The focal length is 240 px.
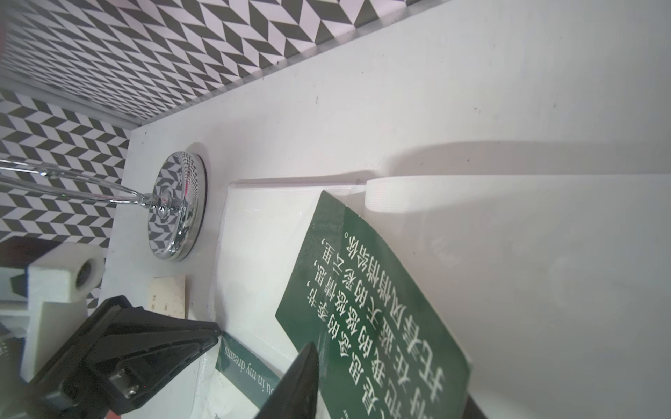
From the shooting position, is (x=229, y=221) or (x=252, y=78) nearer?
(x=229, y=221)

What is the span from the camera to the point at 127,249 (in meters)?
0.497

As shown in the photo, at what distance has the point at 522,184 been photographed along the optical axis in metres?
0.114

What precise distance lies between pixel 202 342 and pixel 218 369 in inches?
1.26

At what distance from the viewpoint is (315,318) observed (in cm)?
16.2

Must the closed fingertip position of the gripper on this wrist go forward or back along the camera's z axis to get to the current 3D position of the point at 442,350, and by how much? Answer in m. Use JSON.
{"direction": "back", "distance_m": 0.021}

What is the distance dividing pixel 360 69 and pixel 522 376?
213mm

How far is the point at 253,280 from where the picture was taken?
220 millimetres

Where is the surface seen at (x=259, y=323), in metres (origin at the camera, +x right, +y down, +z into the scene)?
(-0.074, 0.089, 0.206)

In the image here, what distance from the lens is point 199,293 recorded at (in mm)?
280

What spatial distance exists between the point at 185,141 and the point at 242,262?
28.5 cm

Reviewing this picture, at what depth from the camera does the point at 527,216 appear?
0.360ft

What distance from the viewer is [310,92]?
229 millimetres

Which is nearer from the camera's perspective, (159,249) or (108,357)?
(108,357)

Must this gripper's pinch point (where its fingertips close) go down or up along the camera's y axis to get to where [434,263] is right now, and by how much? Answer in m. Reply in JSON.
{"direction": "up", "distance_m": 0.026}

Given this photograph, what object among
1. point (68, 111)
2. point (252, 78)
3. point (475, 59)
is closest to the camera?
point (475, 59)

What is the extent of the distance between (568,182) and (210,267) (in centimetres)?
31.5

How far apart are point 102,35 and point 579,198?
0.535m

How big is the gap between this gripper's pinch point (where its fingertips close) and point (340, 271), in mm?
63

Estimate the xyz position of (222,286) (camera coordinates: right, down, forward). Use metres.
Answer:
(-0.130, 0.072, 0.251)

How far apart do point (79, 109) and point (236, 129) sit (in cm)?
56.3

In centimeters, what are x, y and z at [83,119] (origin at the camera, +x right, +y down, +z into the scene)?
(-61.9, -21.3, 55.9)

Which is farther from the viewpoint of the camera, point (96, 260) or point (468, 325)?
point (96, 260)

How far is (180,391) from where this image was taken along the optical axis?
0.277 metres

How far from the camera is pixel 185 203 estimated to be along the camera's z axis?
0.307 metres

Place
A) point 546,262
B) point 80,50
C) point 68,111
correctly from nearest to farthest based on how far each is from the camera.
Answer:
point 546,262, point 80,50, point 68,111

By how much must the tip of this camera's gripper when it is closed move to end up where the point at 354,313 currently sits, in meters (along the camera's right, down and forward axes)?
(0.002, 0.001, 0.038)
